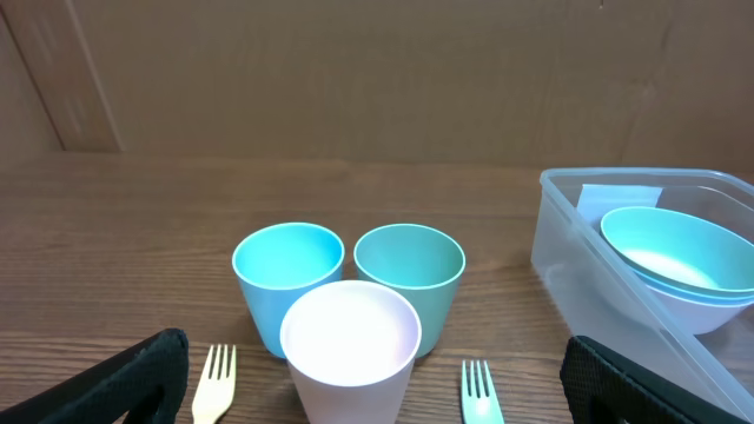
1. How big is the gap between the gripper tips and the green fork? No need to be exact.
approx. 8 inches
2. What is the depth gap between the gripper fingertips and the blue cup at 289,257, along the approach direction only? No need to be exact.
approx. 7 inches
3. Exercise: find the lateral displacement from the fingertips to the blue cup at 289,257. No need to be exact.
left by 3 inches
